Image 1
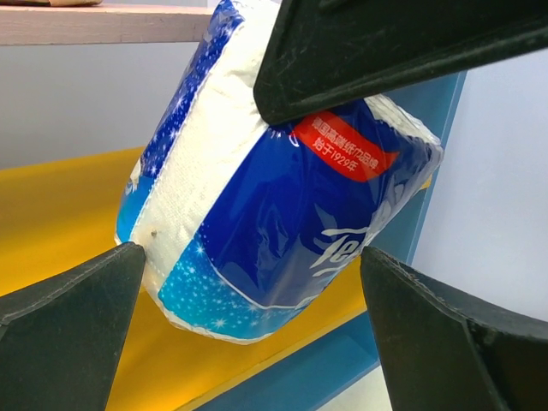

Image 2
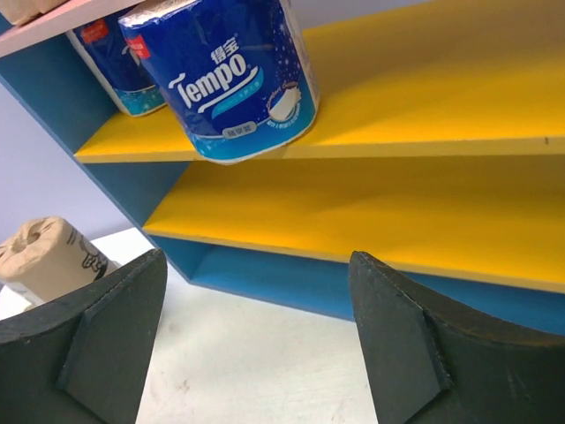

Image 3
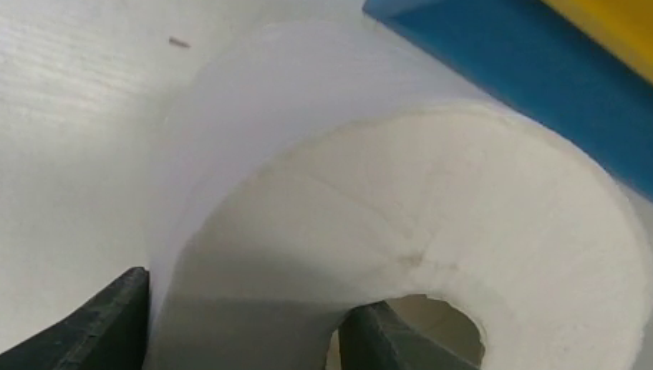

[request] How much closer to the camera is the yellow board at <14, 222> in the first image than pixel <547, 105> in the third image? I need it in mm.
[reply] 220
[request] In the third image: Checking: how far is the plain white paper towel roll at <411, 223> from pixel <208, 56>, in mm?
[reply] 282
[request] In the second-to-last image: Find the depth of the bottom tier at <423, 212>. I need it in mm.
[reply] 363
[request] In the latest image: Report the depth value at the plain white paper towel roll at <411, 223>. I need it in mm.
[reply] 114
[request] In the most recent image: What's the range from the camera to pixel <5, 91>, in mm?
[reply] 326
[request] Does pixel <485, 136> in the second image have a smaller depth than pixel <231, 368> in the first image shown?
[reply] Yes.
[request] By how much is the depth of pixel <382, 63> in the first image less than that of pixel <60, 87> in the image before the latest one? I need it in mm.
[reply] 322
